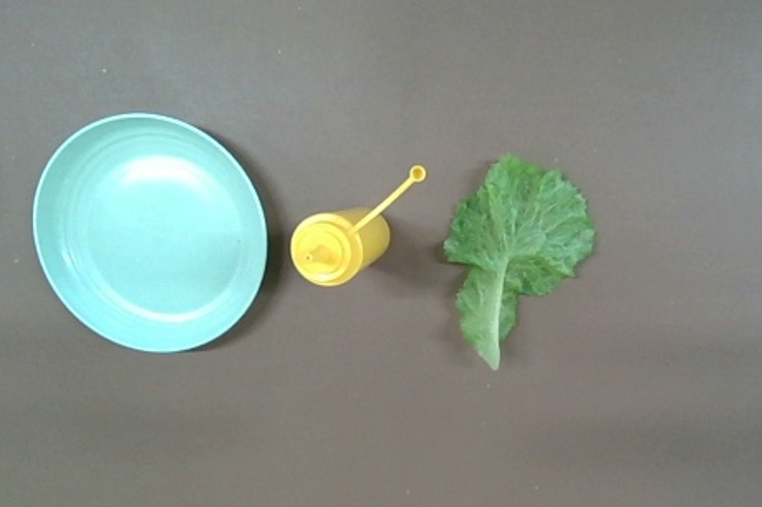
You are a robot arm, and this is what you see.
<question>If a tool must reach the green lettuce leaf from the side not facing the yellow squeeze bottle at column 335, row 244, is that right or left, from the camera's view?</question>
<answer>right</answer>
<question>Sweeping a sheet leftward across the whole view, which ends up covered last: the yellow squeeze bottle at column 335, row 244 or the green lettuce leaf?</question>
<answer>the yellow squeeze bottle</answer>
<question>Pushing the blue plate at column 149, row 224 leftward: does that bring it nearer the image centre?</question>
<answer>no</answer>
